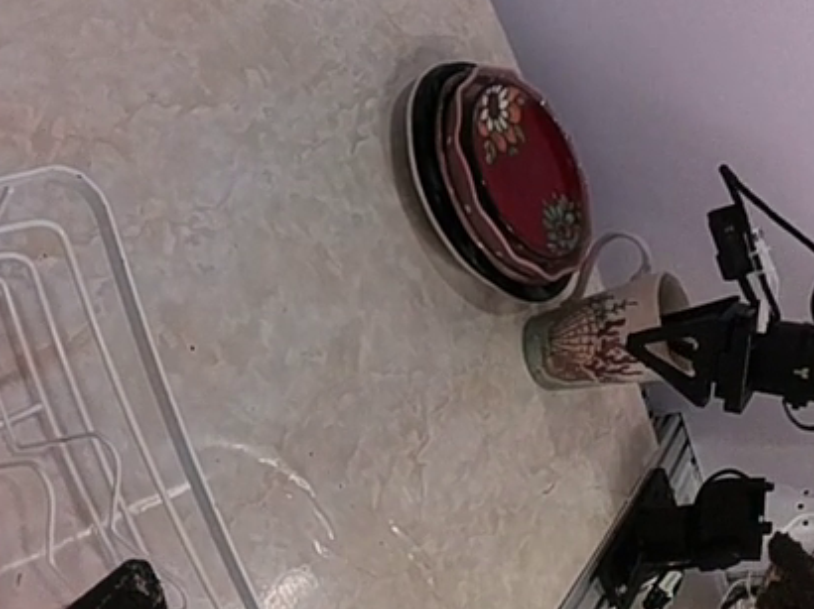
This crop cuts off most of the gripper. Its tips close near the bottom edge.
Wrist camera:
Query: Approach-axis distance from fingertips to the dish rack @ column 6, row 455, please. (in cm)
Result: 14.2
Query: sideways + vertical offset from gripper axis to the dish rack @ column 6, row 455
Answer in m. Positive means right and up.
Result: [-0.208, -0.117]
